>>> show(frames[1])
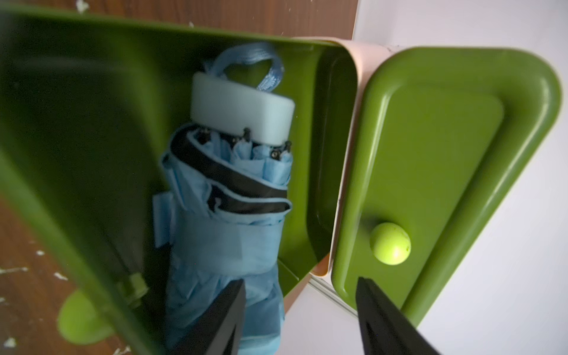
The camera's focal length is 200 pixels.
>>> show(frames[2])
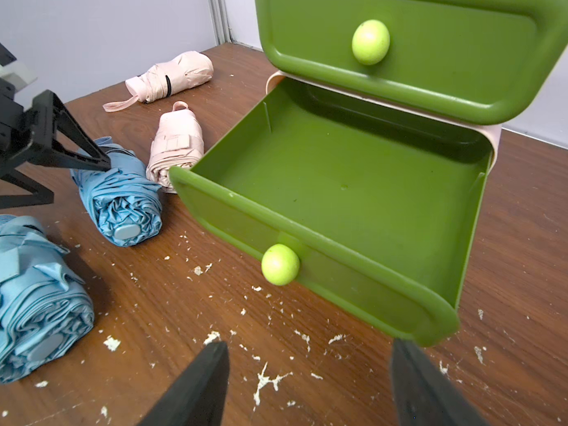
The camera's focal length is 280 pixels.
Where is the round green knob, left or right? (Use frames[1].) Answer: right
